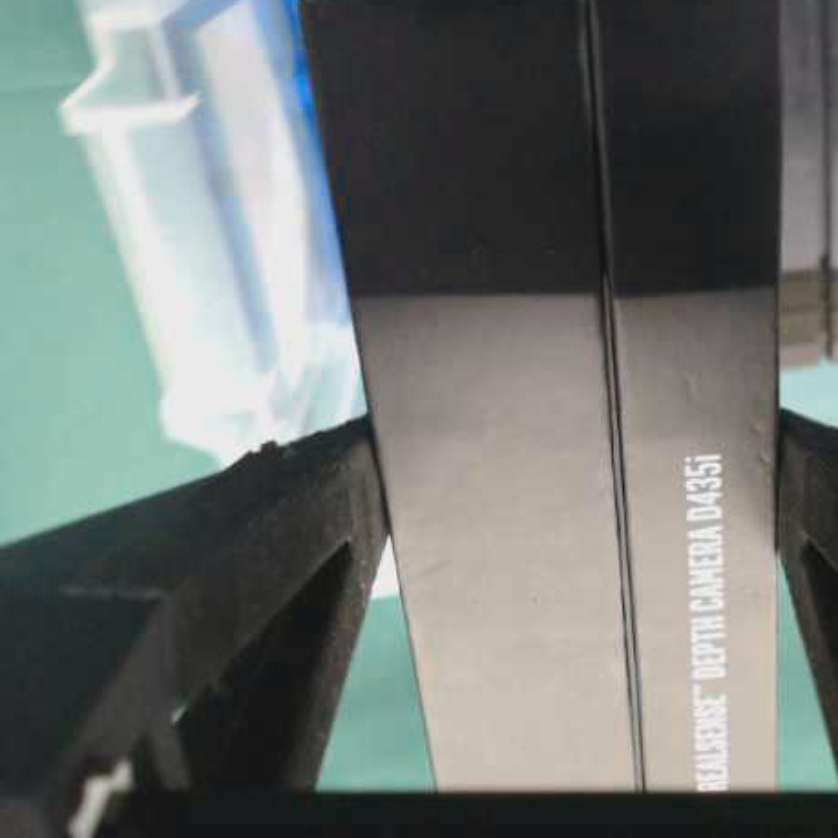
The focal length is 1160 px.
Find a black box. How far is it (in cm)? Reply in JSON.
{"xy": [568, 384], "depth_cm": 15.0}
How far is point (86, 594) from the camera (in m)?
0.097
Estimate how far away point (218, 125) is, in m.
0.268
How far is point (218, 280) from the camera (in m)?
0.264
